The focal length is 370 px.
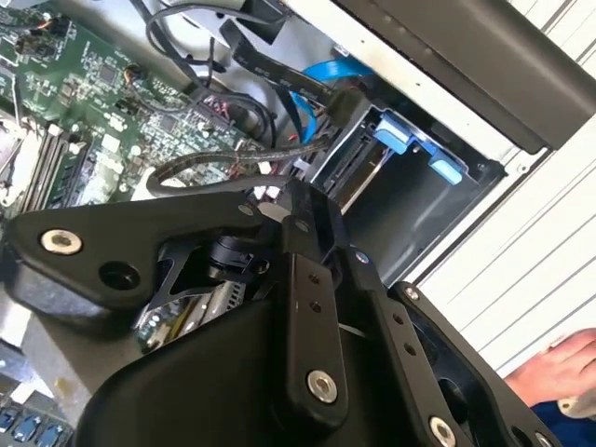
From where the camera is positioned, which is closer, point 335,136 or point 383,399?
point 383,399

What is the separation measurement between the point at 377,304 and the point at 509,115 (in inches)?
4.23

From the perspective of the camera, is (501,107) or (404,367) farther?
(501,107)

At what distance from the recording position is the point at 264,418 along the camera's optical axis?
6.4 centimetres

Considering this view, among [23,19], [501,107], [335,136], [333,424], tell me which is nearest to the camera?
[333,424]

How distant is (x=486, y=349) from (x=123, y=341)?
0.45 m

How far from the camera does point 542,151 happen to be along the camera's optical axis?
0.513 ft

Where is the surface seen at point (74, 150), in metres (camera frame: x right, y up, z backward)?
(-0.189, 0.061, -0.311)

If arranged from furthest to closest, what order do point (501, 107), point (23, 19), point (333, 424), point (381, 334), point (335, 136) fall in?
1. point (23, 19)
2. point (335, 136)
3. point (501, 107)
4. point (381, 334)
5. point (333, 424)

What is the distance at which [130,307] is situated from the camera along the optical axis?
0.07 meters

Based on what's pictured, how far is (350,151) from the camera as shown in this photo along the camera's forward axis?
18.4cm

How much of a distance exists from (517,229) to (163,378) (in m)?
0.38

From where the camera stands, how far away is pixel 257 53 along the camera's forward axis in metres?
0.13

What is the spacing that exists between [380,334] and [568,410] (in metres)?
0.81

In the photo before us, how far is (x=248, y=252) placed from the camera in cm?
10.8

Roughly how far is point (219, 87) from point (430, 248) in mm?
212

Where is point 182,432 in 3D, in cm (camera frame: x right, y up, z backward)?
(-1.7, -3.2, -5.6)

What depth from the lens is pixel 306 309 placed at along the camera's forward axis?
8.2cm

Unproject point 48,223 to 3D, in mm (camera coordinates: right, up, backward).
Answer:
(-49, 0, -71)

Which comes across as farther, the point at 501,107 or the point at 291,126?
the point at 291,126

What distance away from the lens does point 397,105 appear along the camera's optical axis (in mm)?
169

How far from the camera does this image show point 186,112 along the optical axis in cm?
30.9

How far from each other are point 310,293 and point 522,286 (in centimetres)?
37.9
